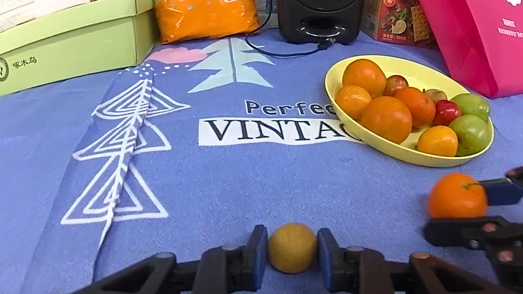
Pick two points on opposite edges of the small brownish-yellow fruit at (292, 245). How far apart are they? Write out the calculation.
Real size ≈ 2.6 cm
Edges: (292, 222), (292, 274)
Size in pixels = 274 − 222 = 52 px
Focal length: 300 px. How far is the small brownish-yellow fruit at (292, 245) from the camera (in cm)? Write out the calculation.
Depth = focal length × real size ÷ size in pixels = 300 × 2.6 ÷ 52 = 15.0 cm
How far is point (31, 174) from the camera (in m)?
0.18
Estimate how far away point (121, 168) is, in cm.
19.6
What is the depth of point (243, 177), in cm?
20.3
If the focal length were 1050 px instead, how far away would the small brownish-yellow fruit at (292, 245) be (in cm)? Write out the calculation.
Depth = focal length × real size ÷ size in pixels = 1050 × 2.6 ÷ 52 = 52.5 cm
